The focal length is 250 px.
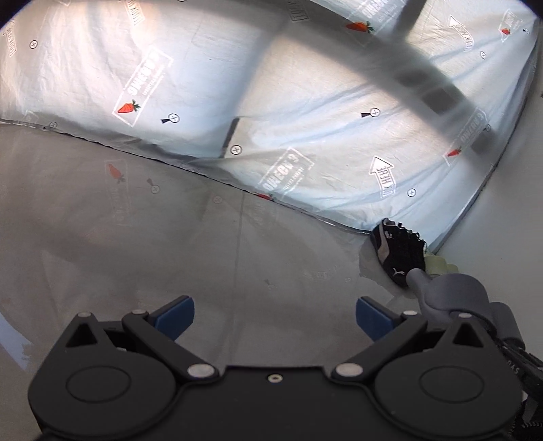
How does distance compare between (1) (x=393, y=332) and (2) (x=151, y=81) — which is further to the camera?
(2) (x=151, y=81)

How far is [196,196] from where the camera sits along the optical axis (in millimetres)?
515

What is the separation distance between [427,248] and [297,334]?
76.1 cm

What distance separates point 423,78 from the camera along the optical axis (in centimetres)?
49.5

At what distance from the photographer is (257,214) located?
22.26 inches

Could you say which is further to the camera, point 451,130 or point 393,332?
point 451,130

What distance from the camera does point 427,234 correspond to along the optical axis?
0.80 metres

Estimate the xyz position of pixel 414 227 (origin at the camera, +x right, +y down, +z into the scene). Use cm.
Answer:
(47.0, -3.1, 77.3)

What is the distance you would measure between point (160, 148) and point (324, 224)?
0.49 meters

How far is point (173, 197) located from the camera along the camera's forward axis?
1.558 feet

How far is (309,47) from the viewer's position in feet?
1.51

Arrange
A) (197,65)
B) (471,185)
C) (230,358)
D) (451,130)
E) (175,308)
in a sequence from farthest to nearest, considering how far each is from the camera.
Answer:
(471,185), (451,130), (197,65), (230,358), (175,308)

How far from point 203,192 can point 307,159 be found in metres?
0.28

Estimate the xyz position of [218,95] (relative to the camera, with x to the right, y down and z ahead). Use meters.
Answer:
(-0.138, -0.332, 0.520)

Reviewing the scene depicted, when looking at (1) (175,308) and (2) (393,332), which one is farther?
(1) (175,308)

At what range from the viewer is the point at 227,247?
1.407ft

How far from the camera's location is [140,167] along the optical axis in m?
0.51

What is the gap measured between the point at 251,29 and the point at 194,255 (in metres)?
0.50

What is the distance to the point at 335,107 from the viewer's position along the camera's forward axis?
0.56 m

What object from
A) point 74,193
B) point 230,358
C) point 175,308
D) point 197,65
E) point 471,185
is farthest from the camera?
point 471,185

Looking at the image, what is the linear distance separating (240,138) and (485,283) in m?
0.89

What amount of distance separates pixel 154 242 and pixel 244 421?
0.37 m

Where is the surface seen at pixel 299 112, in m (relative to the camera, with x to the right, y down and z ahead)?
(0.056, -0.302, 0.565)
